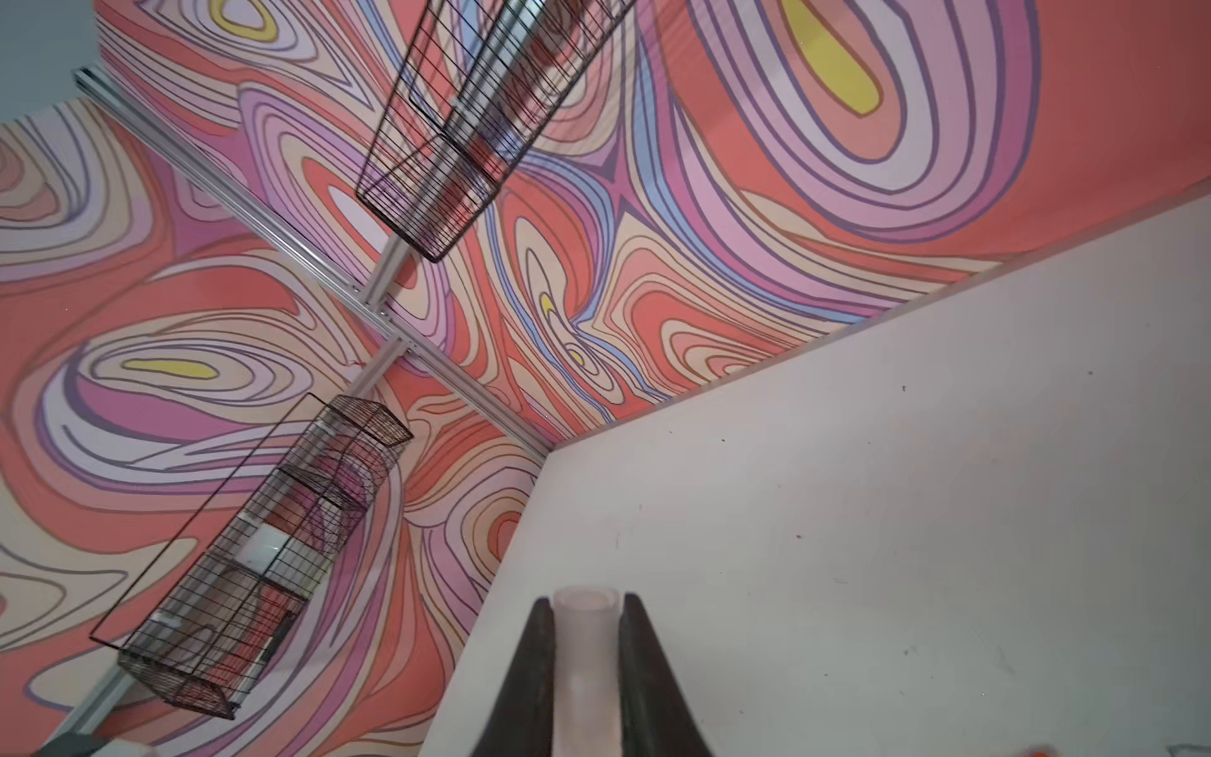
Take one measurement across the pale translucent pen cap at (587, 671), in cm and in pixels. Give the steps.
Physical size: about 1.1 cm
Endpoints: (554, 671), (619, 671)
Apparent size = 619 - 554 = 65 px
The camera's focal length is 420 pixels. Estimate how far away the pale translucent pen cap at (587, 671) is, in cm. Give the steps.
Depth = focal length * physical size / apparent size = 420 * 1.1 / 65 = 7.1 cm
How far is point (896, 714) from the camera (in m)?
0.26
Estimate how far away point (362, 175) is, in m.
0.37
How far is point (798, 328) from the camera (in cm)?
53.2
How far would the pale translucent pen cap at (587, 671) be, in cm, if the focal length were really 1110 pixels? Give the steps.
Depth = focal length * physical size / apparent size = 1110 * 1.1 / 65 = 18.8 cm
